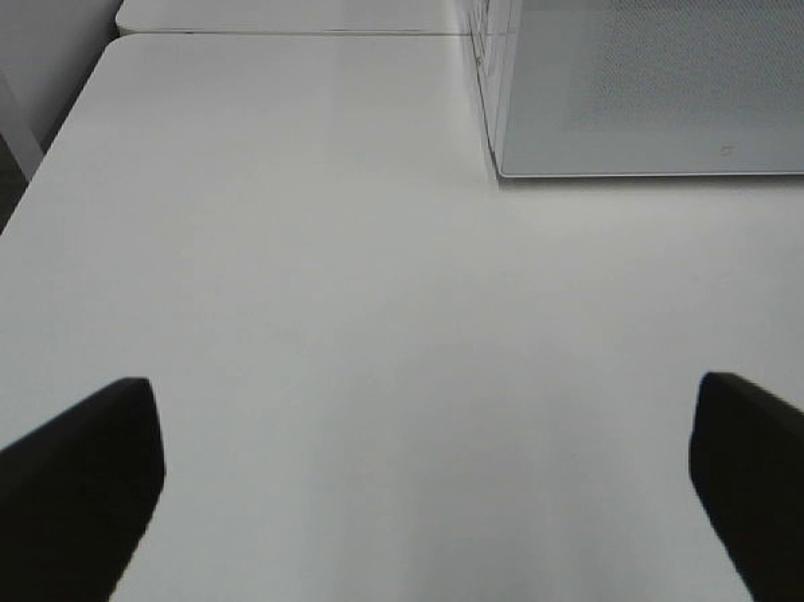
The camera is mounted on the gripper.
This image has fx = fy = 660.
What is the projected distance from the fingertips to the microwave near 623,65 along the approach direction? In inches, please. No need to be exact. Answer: 14 inches
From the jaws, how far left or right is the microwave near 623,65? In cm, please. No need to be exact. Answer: Right 14 centimeters
